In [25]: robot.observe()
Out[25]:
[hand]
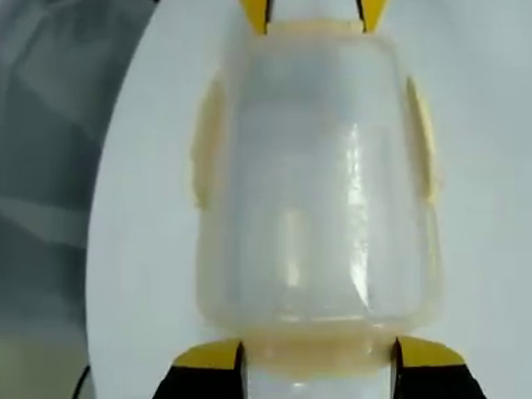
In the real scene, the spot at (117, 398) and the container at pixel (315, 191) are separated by 247 mm, point to point.
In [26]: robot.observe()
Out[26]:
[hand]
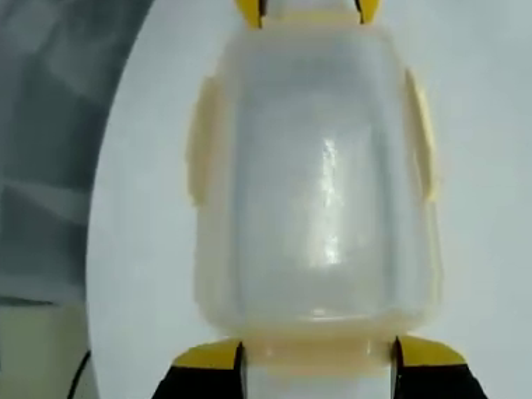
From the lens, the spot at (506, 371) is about 139 mm away.
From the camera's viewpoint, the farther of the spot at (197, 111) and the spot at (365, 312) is the spot at (197, 111).
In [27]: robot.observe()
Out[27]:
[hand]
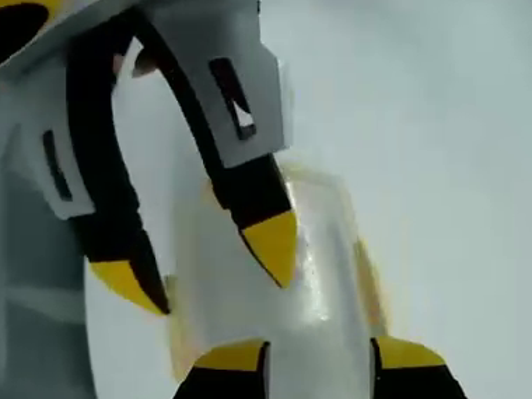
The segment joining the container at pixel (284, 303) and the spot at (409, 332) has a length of 100 mm.
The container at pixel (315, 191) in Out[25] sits 212 mm from the camera.
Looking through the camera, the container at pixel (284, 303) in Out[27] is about 217 mm away.
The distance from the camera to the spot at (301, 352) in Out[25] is 111 mm.
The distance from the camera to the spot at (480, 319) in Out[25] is 194 mm.
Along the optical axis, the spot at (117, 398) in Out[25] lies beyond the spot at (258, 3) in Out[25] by 37 mm.
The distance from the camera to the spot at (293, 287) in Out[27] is 222 mm.
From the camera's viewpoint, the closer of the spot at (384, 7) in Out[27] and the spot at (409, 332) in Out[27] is the spot at (409, 332) in Out[27].
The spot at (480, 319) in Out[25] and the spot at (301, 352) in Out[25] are 195 mm apart.
